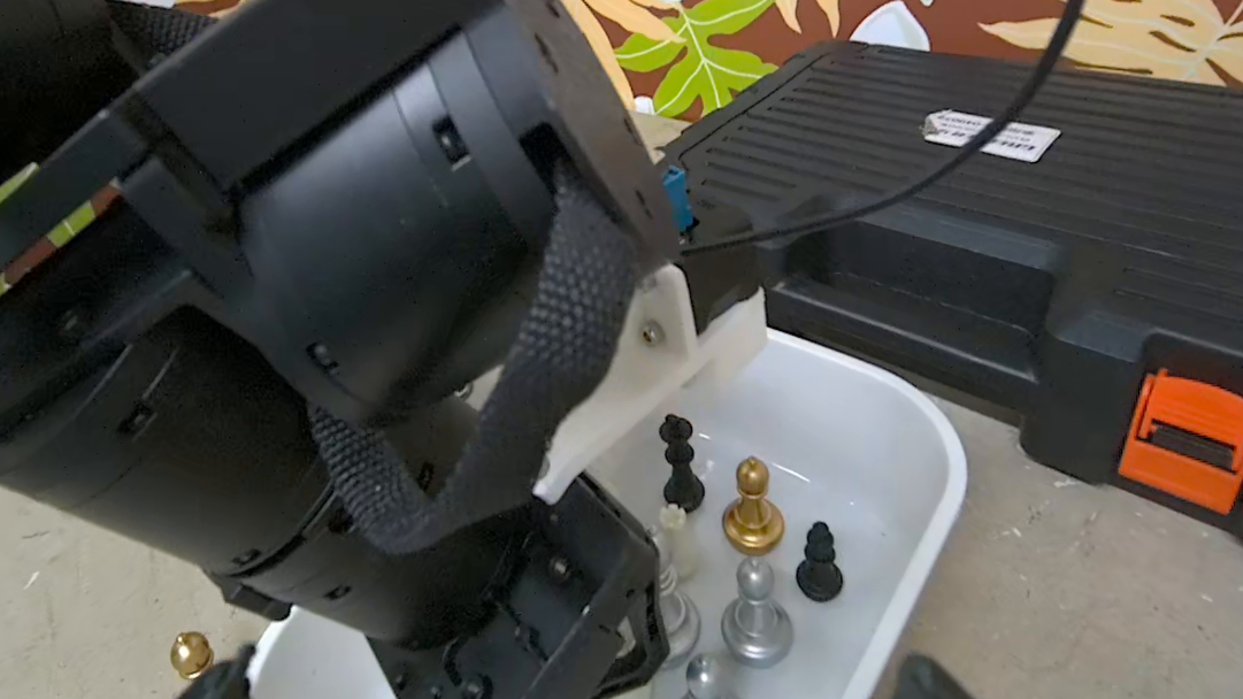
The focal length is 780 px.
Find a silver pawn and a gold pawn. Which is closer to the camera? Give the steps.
Silver pawn: at (757, 624), depth ≈ 28.6 cm
Gold pawn: at (749, 524), depth ≈ 32.2 cm
Comparison: 28.6 < 32.2
Closer to the camera: silver pawn
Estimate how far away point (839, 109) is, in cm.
49.1
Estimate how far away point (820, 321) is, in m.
0.382
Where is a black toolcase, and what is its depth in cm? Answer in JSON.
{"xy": [1217, 289], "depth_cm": 30.4}
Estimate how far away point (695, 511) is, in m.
0.347
